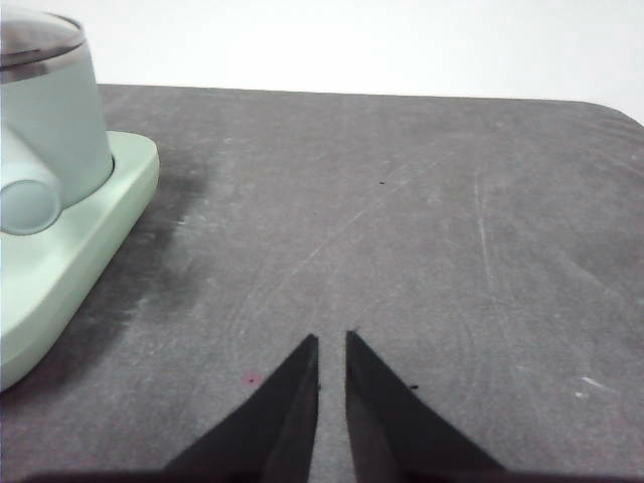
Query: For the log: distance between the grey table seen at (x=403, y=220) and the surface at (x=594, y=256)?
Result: about 152 millimetres
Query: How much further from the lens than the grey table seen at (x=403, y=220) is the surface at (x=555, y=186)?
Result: about 65 millimetres
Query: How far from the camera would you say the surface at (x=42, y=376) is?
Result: about 246 millimetres
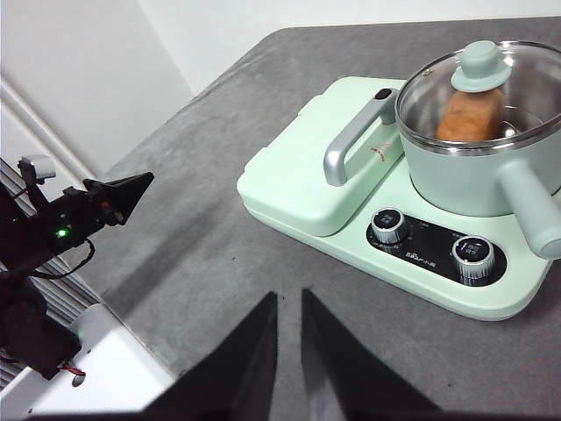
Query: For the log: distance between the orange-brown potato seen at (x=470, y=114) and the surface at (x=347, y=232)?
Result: about 166 millimetres
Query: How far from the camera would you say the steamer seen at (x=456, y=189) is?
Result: about 367 millimetres
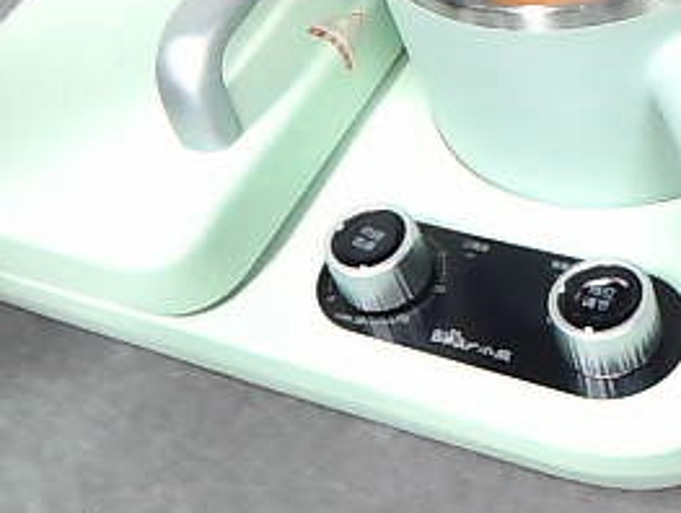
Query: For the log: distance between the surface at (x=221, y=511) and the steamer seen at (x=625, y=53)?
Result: about 221 millimetres
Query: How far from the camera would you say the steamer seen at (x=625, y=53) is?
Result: about 342 millimetres
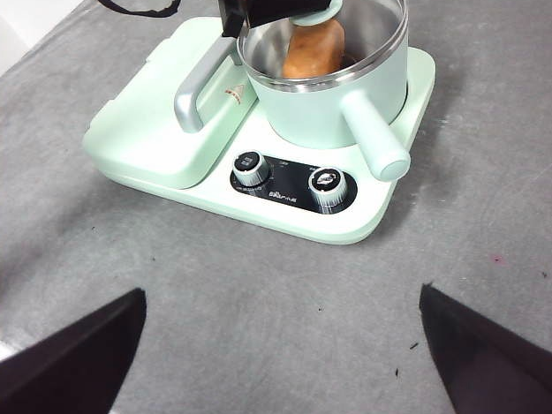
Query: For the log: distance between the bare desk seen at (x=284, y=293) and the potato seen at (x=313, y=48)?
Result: about 231 millimetres
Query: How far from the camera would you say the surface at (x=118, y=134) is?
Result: about 448 millimetres
